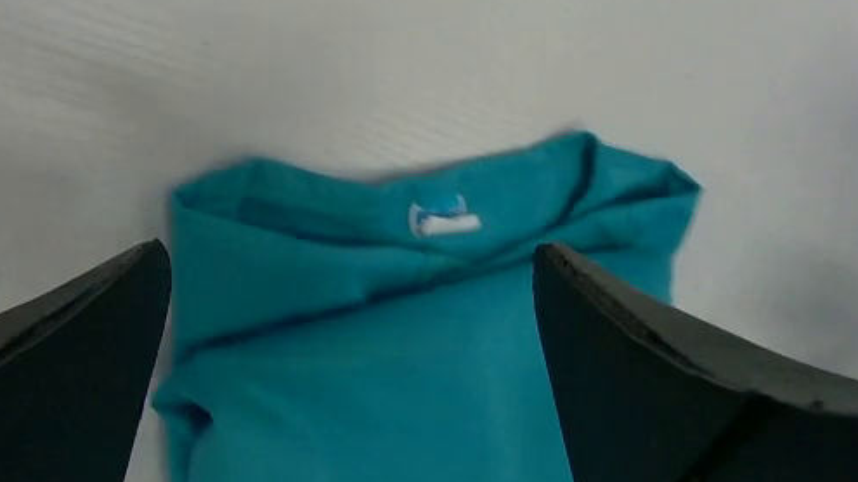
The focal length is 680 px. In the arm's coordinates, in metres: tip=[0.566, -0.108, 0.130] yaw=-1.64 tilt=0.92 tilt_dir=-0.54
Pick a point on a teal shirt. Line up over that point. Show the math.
Teal shirt: at (354, 403)
Where the gripper would land: (218, 203)
Gap right in the picture ≈ 0.054 m
Gap up in the picture ≈ -0.083 m
Picture right, in the arm's axes = (cos(yaw), sin(yaw)) = (cos(-1.64), sin(-1.64)) = (-0.069, -0.998)
Picture up, in the arm's axes = (-sin(yaw), cos(yaw)) = (0.998, -0.069)
Move = gap right × picture right + gap up × picture up = 0.054 × (-0.069, -0.998) + (-0.083) × (0.998, -0.069) = (-0.087, -0.048) m
Goal = tip + move = (0.566, -0.108) + (-0.087, -0.048) = (0.479, -0.156) m
Distance to move = √((-0.087)² + (-0.048)²) = 0.099 m
Lined up already (within 0.02 m)? 0.099 ≥ 0.02, so no
